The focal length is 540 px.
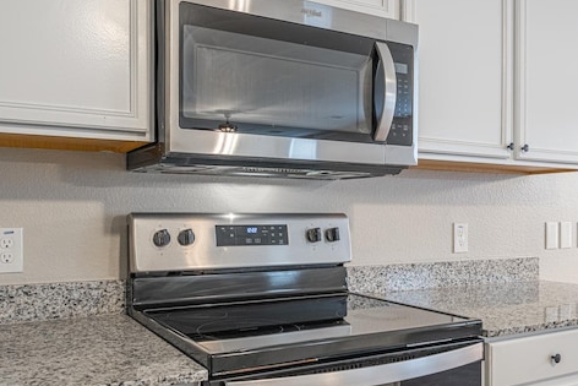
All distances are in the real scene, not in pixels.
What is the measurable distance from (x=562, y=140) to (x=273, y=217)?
1132mm

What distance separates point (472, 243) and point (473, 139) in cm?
55

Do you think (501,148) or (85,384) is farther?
(501,148)

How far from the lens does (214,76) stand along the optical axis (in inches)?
52.0

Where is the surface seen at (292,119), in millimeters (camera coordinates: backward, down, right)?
(-1420, -190, 7)

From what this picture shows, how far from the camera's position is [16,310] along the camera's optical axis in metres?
1.38

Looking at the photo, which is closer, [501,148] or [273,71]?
[273,71]

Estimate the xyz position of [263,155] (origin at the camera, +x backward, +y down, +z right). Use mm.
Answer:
(-1362, -94, -64)

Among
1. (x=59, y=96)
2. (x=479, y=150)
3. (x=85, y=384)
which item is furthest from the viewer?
(x=479, y=150)

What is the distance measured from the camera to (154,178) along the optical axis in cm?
160

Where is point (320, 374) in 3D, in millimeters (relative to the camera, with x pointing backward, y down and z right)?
(-1113, 375, 64)

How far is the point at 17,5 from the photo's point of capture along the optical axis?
1.17 m

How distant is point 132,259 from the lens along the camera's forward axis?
1481 mm

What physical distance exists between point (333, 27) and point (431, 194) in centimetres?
89

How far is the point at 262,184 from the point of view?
1.77 meters

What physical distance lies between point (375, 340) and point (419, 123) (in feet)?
2.57

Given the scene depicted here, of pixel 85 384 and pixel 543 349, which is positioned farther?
pixel 543 349

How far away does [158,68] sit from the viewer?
131 cm

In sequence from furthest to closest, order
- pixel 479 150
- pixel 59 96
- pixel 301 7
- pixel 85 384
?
pixel 479 150 > pixel 301 7 > pixel 59 96 > pixel 85 384

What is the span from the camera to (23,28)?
1.17 m

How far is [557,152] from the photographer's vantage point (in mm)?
2027

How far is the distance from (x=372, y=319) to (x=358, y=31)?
0.78 m

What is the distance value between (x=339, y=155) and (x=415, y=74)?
369mm
